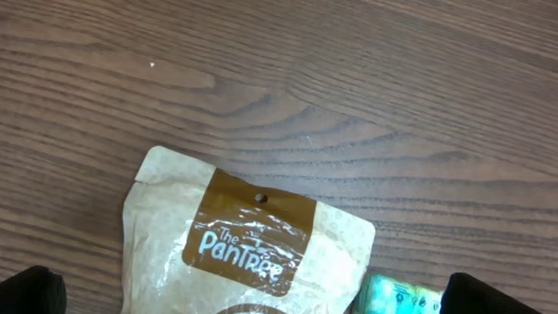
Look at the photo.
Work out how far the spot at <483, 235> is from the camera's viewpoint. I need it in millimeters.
285 millimeters
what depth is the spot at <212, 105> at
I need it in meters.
0.266 meters
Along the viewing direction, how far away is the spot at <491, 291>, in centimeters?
8.5 centimeters
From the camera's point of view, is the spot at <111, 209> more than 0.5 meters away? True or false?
false
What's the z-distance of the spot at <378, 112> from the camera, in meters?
0.286 meters
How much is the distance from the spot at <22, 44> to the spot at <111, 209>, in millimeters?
127 millimeters
